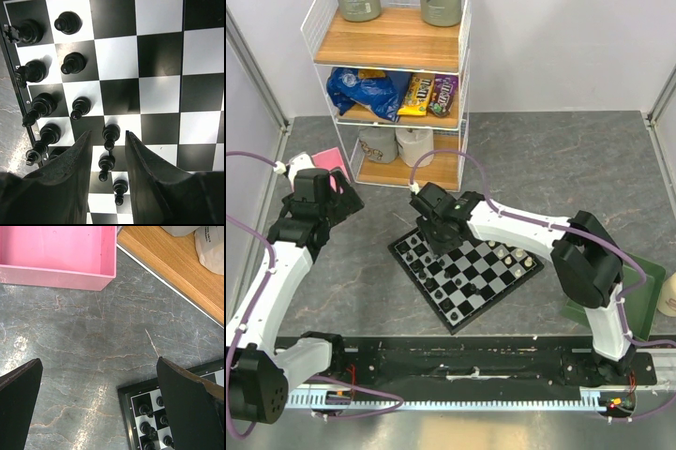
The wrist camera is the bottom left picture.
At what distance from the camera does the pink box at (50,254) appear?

From the lens, the pink box at (50,254) is about 0.293 metres away.

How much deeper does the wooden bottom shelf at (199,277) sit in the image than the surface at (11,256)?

Along the depth axis, the wooden bottom shelf at (199,277) lies beyond the surface at (11,256) by 0.080 metres.

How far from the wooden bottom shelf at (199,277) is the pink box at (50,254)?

The real-world distance between the pink box at (50,254) and the wooden bottom shelf at (199,277) is approximately 0.253 metres.

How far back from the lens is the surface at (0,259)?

The camera is separated from the surface at (0,259) by 0.268 metres.

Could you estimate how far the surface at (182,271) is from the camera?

Relative to the camera, the surface at (182,271) sits at a depth of 0.347 metres.

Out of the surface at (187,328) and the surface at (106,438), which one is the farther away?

Looking at the surface at (187,328) and the surface at (106,438), the one further back is the surface at (187,328).

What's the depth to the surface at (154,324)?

The surface at (154,324) has a depth from the camera of 0.345 metres.

